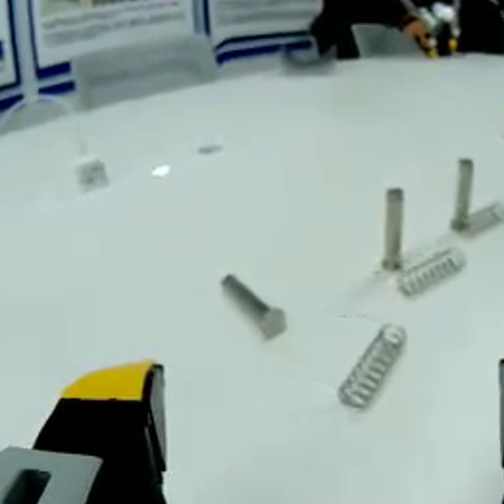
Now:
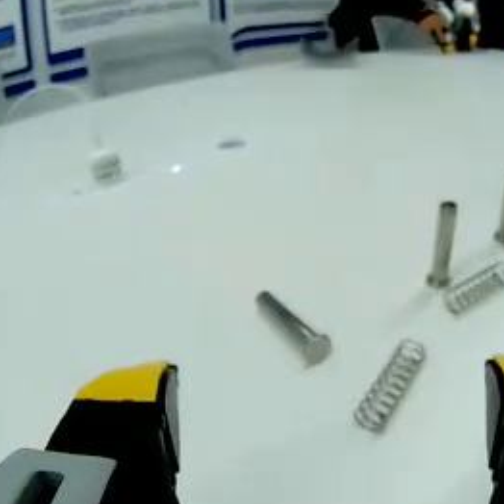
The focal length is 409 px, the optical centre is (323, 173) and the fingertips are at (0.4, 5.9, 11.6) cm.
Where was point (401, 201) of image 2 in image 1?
[364, 194]
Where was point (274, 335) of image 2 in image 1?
[238, 316]
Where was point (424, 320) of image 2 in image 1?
[378, 301]
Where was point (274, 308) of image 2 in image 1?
[238, 291]
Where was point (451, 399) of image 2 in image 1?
[418, 379]
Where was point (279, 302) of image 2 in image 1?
[244, 285]
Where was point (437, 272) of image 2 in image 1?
[391, 257]
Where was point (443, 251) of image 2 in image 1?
[394, 236]
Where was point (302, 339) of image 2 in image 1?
[261, 316]
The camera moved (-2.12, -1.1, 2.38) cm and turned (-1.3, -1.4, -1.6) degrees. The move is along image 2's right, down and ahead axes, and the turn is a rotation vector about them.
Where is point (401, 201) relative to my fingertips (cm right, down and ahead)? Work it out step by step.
In image 1: (364, 194)
Lens distortion: small
Corrected for the turn = (364, 194) rotated by (1.3, 1.4, 1.6) degrees = (374, 186)
Disparity in x = 374 - 401 = -27 px
Pixels from centre = 374 - 323 = 51 px
Depth = (focal length * move right - pixels from centre * move ahead) / disparity = (409 * (-2.12) - 51 * 2.38) / (-27) = (-867.08 - 121.38) / (-27) = -988.46 / (-27) = 36.6 cm
Right of the camera = (x - centre x) * depth / focal length = (401 - 323) * 36.6 / 409 = 7.0 cm
Down from the camera = (y - centre y) * depth / focal length = (201 - 173) * 36.6 / 409 = 2.5 cm
From the fingertips = (right, down, depth) - fingertips = (7.0, 2.5, 36.6) - (0.4, 5.9, 11.6) = (6.6, -3.4, 25.0) cm
If I closed now, would that point be between the fingertips? no
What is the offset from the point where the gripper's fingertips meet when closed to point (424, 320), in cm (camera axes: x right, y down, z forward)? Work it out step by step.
In image 1: (378, 301)
Lens distortion: too large to triangulate
Estimated depth ≈ 22.4 cm
Right of the camera ≈ 5.9 cm
Down from the camera ≈ 8.6 cm
From the fingertips = (right, down, depth) - fingertips = (5.9, 8.6, 22.4) - (0.4, 5.9, 11.6) = (5.5, 2.7, 10.8) cm
If I closed now, would that point be between the fingertips? no
